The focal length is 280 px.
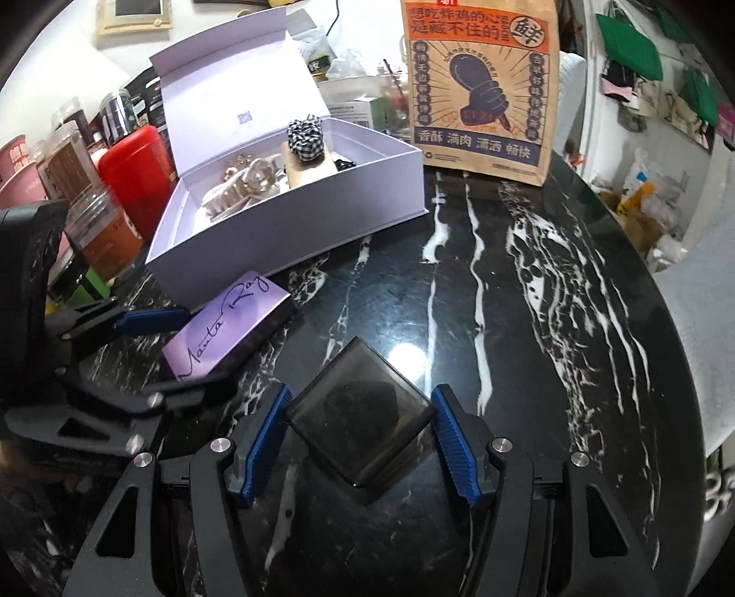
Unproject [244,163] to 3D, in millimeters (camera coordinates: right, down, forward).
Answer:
(-147, -188, 296)

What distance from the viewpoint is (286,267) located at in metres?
0.209

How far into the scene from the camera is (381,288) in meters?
0.181

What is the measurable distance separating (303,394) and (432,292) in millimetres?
107

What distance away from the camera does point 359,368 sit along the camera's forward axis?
10.3 centimetres

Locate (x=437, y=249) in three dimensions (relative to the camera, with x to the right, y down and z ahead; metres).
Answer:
(0.055, -0.047, 0.197)

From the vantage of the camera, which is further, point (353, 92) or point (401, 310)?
point (353, 92)

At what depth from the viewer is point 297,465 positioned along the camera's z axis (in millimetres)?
119

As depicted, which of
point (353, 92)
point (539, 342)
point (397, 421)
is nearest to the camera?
point (397, 421)

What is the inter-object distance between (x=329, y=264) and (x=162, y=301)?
166mm

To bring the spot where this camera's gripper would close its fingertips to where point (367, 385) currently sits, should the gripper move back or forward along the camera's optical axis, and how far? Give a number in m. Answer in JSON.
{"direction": "back", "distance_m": 0.030}

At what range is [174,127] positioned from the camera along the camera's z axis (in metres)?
0.268

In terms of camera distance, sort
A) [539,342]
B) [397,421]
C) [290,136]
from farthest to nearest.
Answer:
[290,136]
[539,342]
[397,421]

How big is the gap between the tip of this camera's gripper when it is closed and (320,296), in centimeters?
7.9

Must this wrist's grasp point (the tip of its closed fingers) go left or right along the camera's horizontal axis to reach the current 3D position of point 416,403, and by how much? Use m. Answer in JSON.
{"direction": "right", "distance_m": 0.018}

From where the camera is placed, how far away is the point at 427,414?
95mm

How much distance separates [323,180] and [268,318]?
9.7 cm

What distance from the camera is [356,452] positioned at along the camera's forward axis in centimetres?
8.9

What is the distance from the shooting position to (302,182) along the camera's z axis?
21.7 cm

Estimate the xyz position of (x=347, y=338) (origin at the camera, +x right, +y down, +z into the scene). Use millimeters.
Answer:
(-8, 14, 161)

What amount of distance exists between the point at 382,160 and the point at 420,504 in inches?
8.15

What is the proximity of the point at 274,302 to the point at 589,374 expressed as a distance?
0.191 meters

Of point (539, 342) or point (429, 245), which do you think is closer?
point (539, 342)

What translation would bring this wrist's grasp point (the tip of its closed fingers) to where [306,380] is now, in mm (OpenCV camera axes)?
(-31, 0, 19)

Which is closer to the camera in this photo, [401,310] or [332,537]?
[332,537]

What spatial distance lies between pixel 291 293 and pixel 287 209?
0.058 meters

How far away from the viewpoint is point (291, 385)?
148mm
